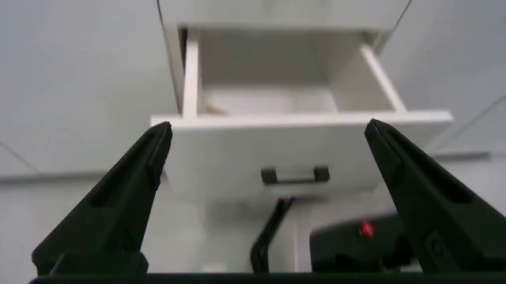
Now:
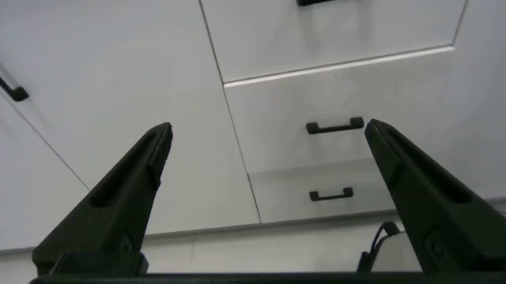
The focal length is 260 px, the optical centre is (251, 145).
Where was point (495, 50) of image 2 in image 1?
[420, 44]
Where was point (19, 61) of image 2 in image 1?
out of view
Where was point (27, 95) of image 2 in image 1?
out of view
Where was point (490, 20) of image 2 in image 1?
[425, 17]
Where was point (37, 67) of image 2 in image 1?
out of view
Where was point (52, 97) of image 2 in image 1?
out of view
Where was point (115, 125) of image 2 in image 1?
[14, 52]
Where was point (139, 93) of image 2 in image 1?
[50, 18]
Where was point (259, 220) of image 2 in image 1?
hidden
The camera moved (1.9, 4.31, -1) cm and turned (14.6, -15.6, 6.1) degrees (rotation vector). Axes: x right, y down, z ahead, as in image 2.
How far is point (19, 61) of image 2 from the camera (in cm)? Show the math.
Match in image 1: out of view, so can't triangulate
Depth ≈ 40.7 cm
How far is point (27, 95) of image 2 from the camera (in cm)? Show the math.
Match in image 1: out of view, so can't triangulate
Depth ≈ 44.1 cm
